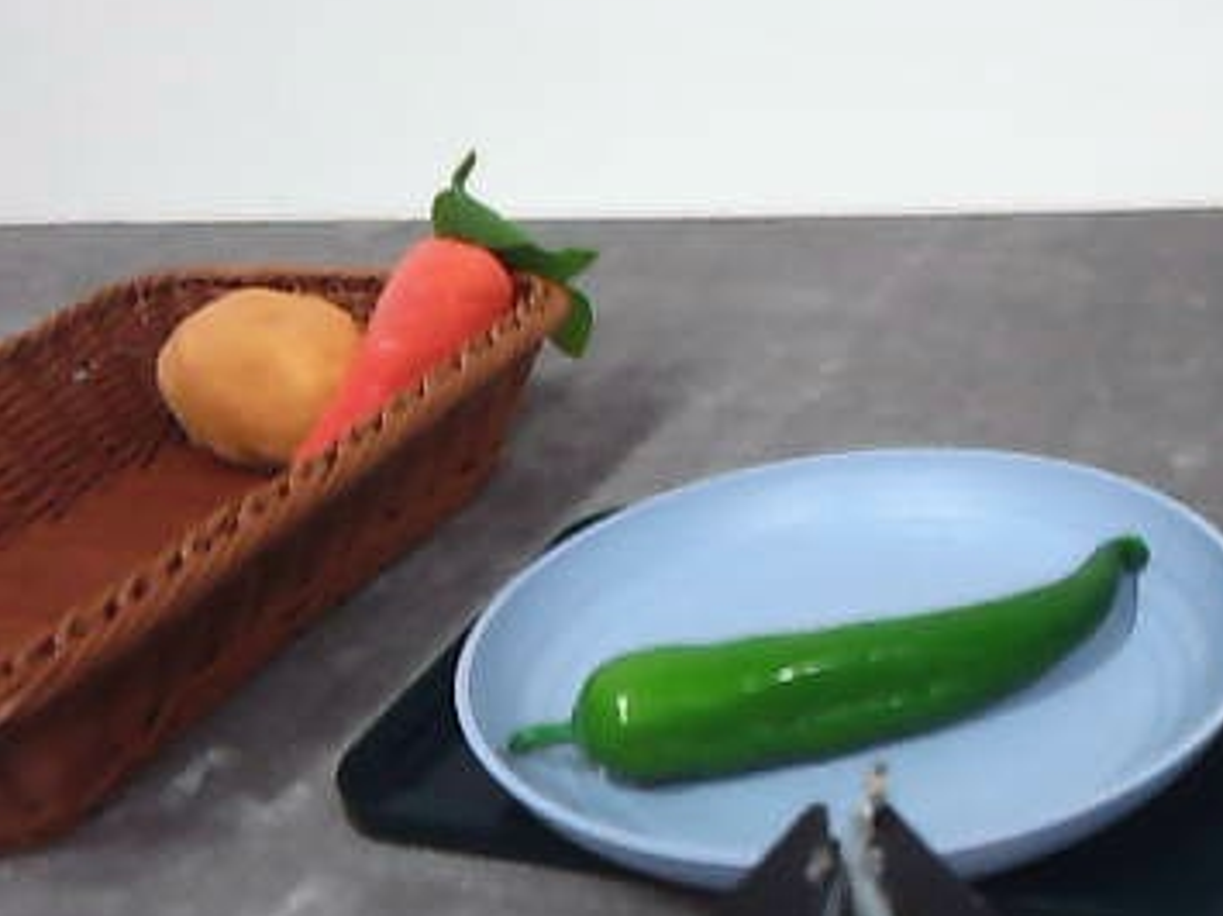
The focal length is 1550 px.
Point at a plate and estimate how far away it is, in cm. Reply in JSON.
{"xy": [893, 532], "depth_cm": 46.8}
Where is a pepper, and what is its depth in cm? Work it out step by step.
Pixel: (787, 697)
Edge pixels: (823, 631), (850, 749)
Size in the image = sqrt((850 - 823)**2 + (749 - 631)**2) = 121 px
Physical size ~ 2.9 cm
Distance from the camera = focal length * physical size / size in the image = 1550 * 2.9 / 121 = 37.1 cm
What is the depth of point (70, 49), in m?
0.88
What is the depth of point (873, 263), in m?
0.73
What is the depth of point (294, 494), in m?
0.41
